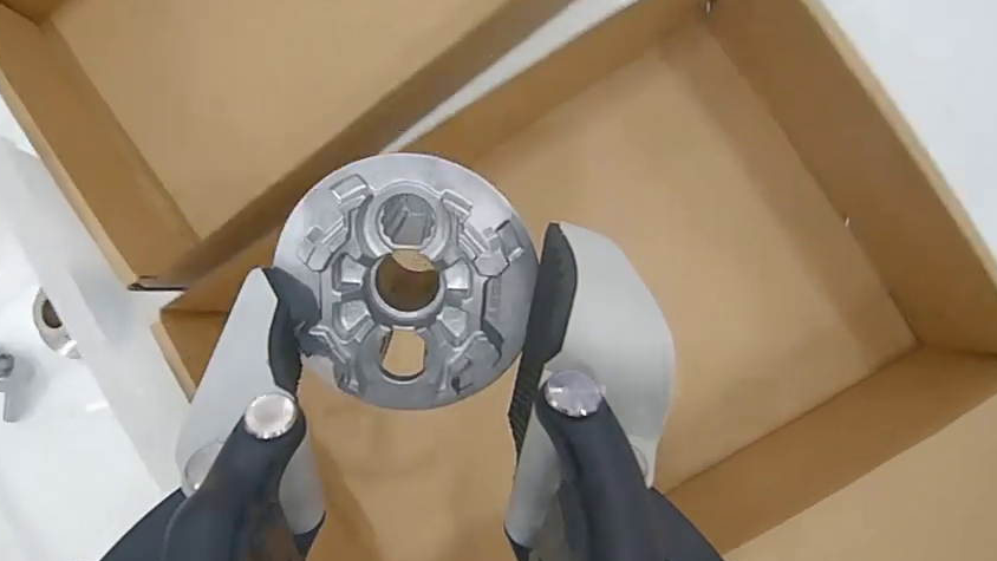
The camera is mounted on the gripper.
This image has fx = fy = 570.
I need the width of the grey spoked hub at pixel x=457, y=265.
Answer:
To grasp the grey spoked hub at pixel x=457, y=265, the gripper must open about 4.8 cm.
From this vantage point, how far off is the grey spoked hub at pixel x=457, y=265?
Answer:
The camera depth at the grey spoked hub at pixel x=457, y=265 is 12.1 cm.
